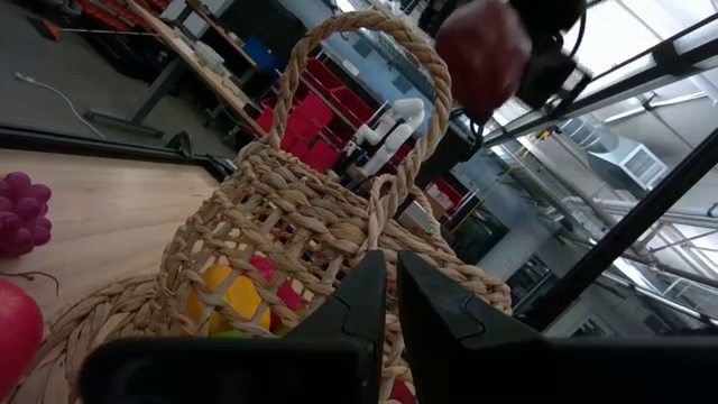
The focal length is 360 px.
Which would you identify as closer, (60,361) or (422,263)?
(422,263)

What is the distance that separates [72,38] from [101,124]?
1614 millimetres

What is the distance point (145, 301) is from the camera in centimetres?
33.0

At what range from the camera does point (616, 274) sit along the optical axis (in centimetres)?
435.0

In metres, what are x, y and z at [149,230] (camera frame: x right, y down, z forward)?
(-0.264, 0.031, 0.449)

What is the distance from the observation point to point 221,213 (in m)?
0.22

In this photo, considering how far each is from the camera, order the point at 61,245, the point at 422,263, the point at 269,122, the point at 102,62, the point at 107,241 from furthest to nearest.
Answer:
the point at 102,62 > the point at 269,122 > the point at 107,241 > the point at 61,245 > the point at 422,263

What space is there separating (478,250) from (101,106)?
405.9cm

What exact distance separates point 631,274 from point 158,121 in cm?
550.1

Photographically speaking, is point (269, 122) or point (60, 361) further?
point (269, 122)

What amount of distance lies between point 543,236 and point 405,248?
4666mm

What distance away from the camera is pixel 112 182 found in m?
0.48

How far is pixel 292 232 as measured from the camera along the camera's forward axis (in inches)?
8.07

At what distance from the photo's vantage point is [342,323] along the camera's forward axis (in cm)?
6.3

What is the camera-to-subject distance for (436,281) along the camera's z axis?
82 millimetres

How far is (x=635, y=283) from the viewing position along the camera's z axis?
429.9 centimetres

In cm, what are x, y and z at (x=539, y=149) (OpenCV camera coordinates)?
(207.1, -65.3, 422.2)
